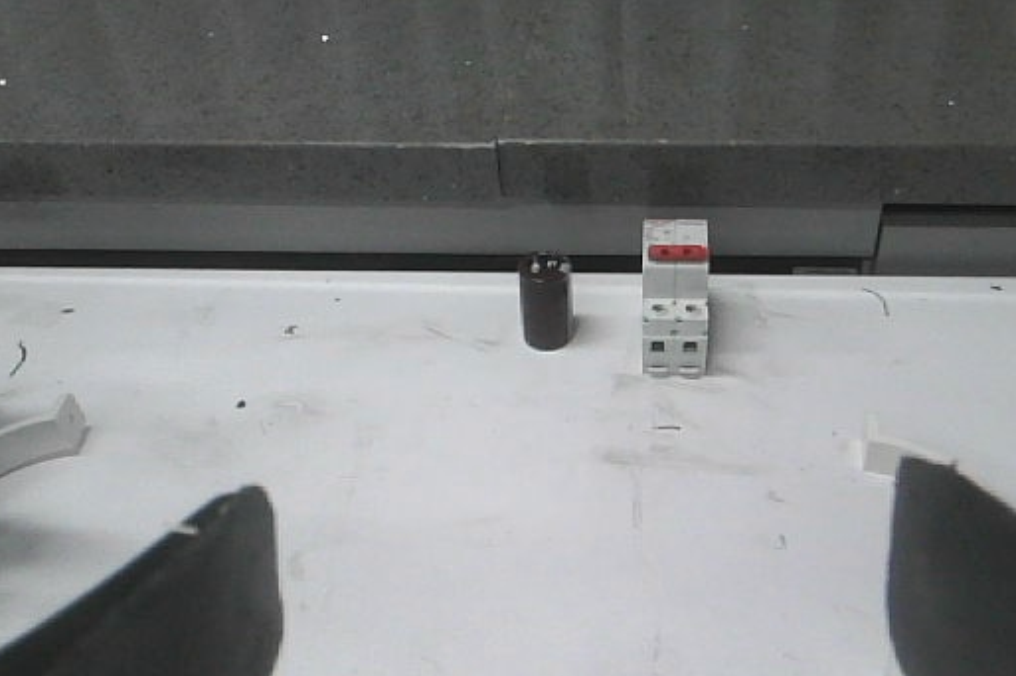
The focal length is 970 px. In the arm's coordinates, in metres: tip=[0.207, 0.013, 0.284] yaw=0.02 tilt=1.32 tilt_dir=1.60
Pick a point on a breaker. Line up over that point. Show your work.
Breaker: at (675, 297)
Where the gripper would land: below the image
Offset right in the image: about 0.037 m
Offset up in the image: about 0.356 m
Image right, in the arm's axes = (cos(yaw), sin(yaw)) = (cos(0.02), sin(0.02)) = (1.000, 0.020)
Image up, in the arm's axes = (-sin(yaw), cos(yaw)) = (-0.020, 1.000)
Move = offset right * image right + offset up * image up = 0.037 * (1.000, 0.020) + 0.356 * (-0.020, 1.000) = (0.030, 0.357) m
Goal = tip + move = (0.207, 0.013) + (0.030, 0.357) = (0.237, 0.370) m
Length of the move = sqrt(0.030^2 + 0.357^2) = 0.358 m
Lined up before moving (within 0.02 m)? 0.358 >= 0.02, so no
